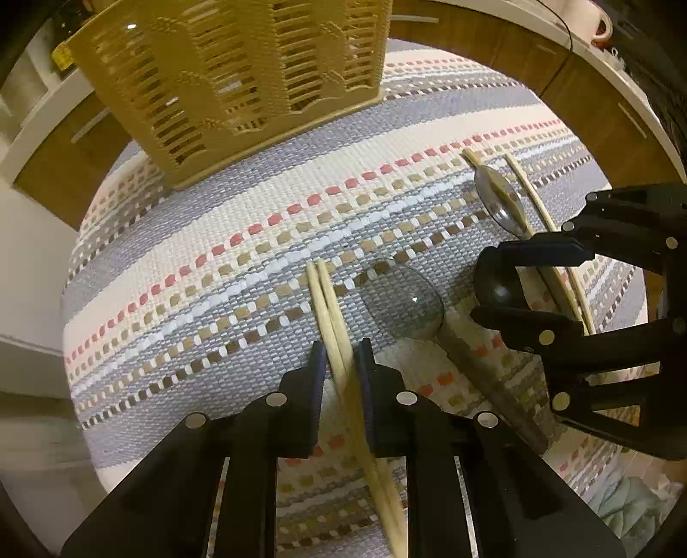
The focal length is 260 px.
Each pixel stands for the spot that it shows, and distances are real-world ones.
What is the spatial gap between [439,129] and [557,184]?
0.347 feet

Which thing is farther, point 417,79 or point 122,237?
point 417,79

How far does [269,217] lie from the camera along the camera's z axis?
133 mm

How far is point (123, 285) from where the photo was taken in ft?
0.402

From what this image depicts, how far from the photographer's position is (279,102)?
11.0cm

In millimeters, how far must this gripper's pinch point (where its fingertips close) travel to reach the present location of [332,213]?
72

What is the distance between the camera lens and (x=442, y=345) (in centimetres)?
11.7

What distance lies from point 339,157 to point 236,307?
102mm

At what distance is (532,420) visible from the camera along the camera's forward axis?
10.4cm

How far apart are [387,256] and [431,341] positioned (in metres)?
0.046

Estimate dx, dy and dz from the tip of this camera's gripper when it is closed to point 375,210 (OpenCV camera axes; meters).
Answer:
(0.017, -0.074, 0.004)

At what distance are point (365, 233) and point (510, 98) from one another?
8.75 inches

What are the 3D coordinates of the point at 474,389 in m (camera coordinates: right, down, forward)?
(0.065, 0.052, 0.111)

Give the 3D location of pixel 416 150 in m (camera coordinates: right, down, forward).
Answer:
(0.046, -0.084, 0.146)

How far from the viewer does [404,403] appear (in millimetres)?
75

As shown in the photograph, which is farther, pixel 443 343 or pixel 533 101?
pixel 533 101

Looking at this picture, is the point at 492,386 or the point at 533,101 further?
the point at 533,101

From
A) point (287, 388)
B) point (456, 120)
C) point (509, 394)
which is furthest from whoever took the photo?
point (456, 120)

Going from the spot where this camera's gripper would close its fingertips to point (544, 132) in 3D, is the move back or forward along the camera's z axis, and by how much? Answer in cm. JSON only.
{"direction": "forward", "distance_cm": 3.1}

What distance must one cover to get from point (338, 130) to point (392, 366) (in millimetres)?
142

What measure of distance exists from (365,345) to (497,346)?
70 millimetres

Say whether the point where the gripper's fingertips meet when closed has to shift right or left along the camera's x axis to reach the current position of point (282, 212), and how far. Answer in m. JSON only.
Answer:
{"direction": "left", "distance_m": 0.032}

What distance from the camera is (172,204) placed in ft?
0.447

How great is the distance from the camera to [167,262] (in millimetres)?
126

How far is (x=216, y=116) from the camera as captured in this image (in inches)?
3.74

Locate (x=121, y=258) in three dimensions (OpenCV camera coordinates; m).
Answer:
(-0.145, -0.018, 0.127)

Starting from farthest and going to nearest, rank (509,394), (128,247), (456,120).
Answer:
(456,120) → (128,247) → (509,394)
